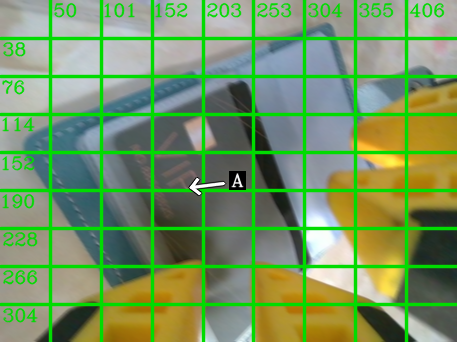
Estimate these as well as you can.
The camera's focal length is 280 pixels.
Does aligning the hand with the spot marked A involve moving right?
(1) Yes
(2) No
(2) No
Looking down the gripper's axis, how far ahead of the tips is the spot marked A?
0.9 cm.
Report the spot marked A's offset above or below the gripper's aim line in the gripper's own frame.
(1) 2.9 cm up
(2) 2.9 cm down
(1) 2.9 cm up
